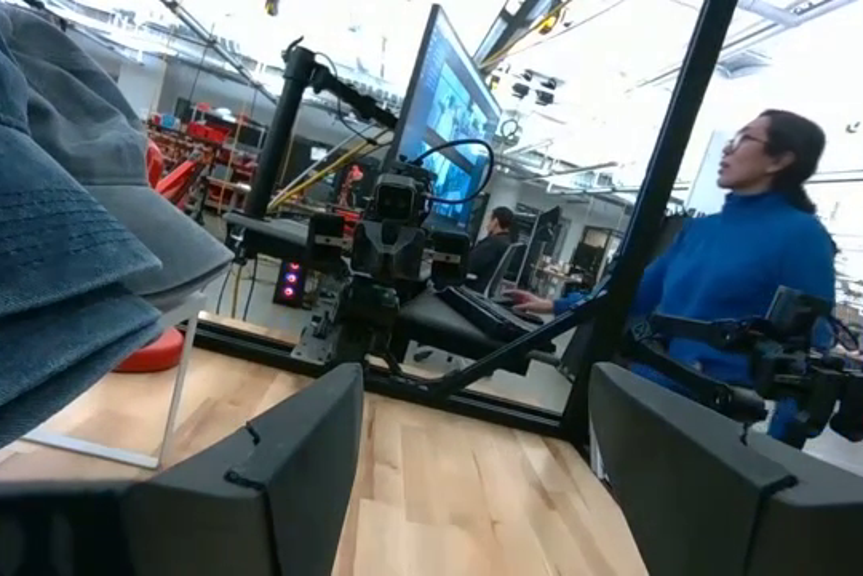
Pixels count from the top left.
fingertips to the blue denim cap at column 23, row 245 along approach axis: 76 millimeters.
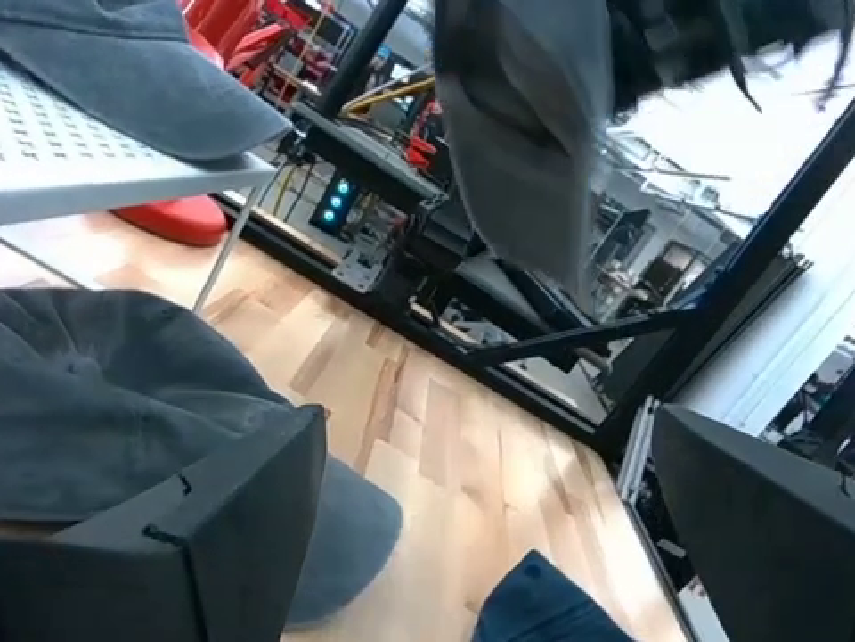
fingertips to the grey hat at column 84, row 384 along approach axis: 163 millimeters.
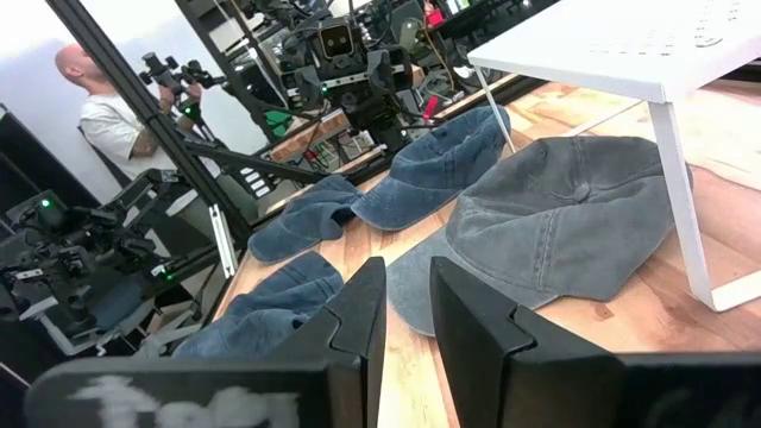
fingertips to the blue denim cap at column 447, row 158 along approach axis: 401 millimeters.
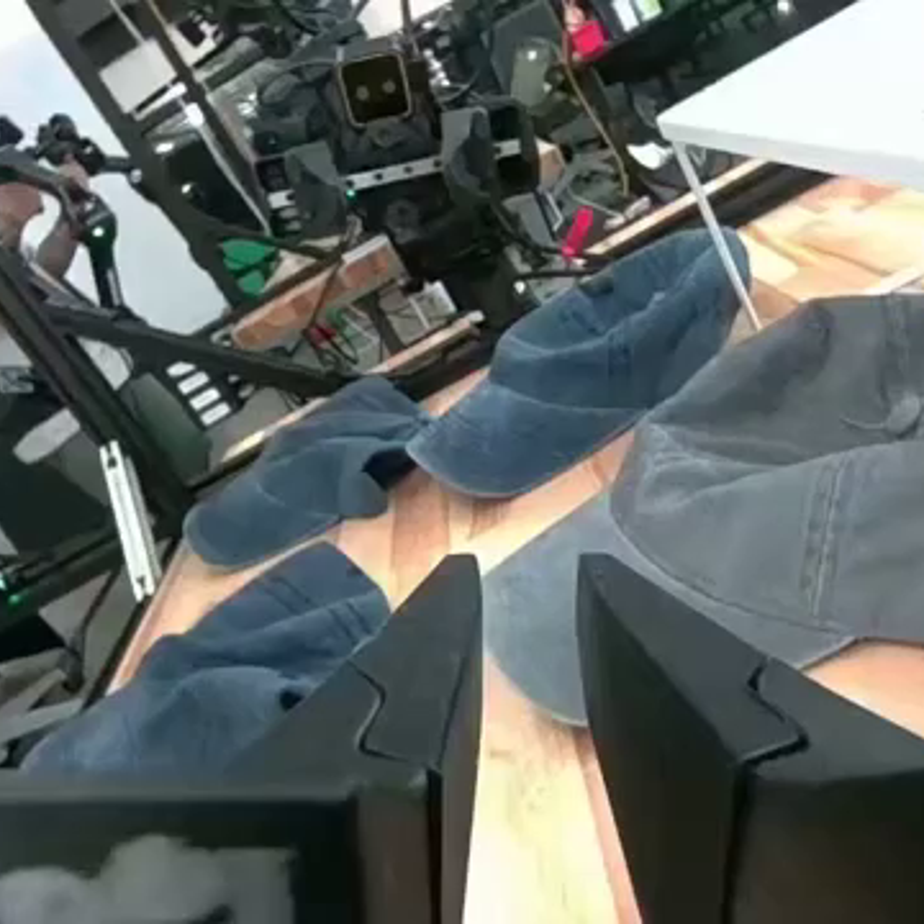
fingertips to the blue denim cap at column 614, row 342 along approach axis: 401 millimeters.
